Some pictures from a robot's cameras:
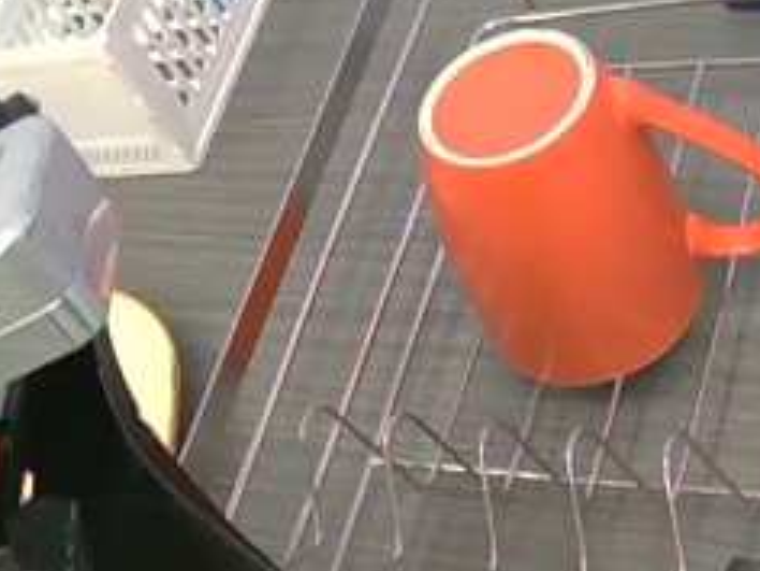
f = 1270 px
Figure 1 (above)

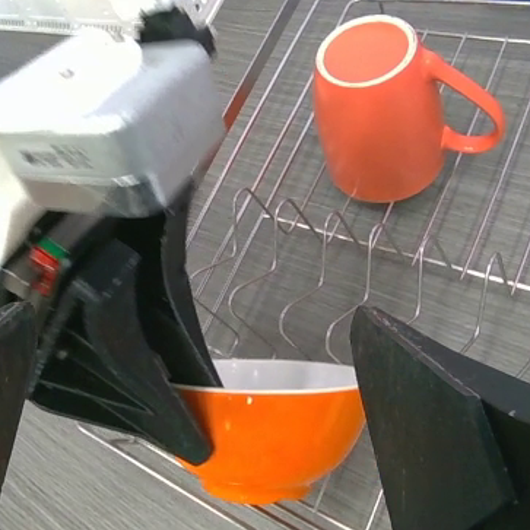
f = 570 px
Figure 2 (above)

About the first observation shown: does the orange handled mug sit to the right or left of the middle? Right.
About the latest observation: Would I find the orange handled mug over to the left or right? Right.
